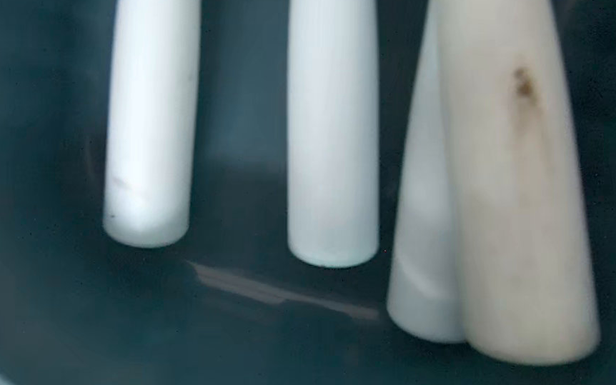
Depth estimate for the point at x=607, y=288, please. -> The point at x=607, y=288 sits about 10.9 centimeters away.
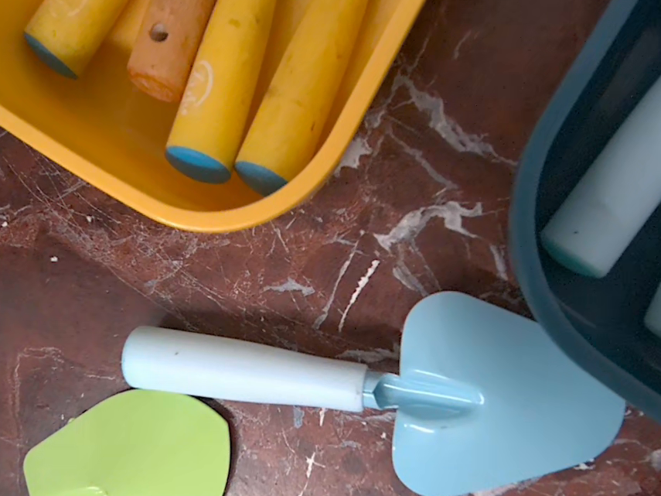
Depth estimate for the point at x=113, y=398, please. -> The point at x=113, y=398 sits about 22.8 centimeters away.
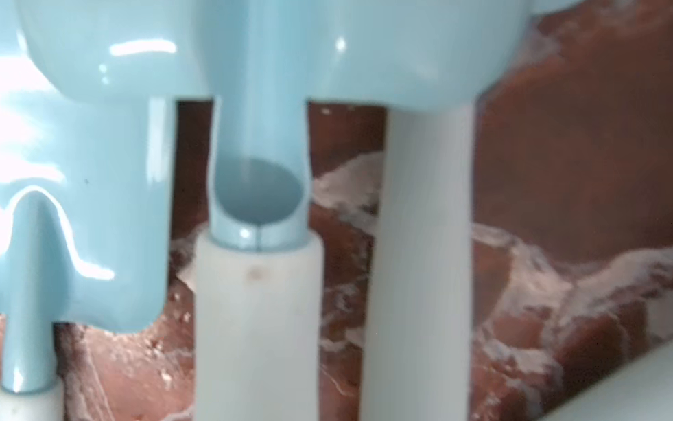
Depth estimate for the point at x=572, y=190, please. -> The point at x=572, y=190 sits about 13.2 centimeters away.
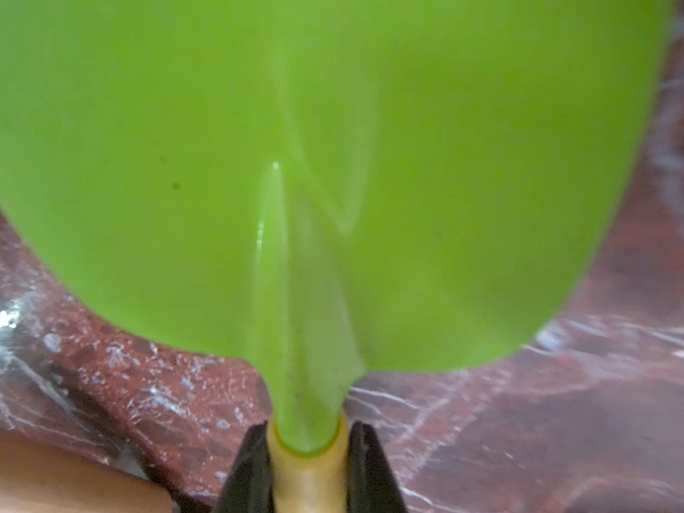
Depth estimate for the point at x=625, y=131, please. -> The point at x=625, y=131 sits about 6.9 centimeters away.
